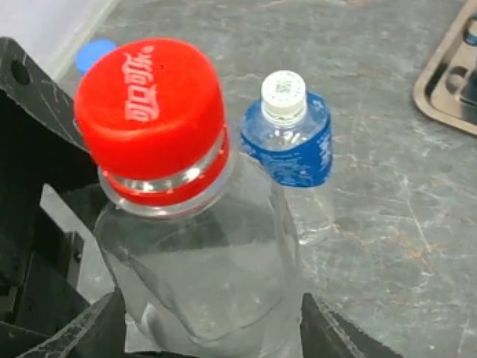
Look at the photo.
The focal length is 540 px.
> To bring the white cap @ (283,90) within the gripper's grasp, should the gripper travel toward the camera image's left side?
No.
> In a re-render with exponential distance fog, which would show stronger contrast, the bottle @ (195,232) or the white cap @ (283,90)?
The bottle.
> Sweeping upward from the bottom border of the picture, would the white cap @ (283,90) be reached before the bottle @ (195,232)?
No.
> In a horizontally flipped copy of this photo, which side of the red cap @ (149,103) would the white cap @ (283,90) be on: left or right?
Left.
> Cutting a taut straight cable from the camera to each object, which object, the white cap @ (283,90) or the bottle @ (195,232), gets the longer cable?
The white cap.
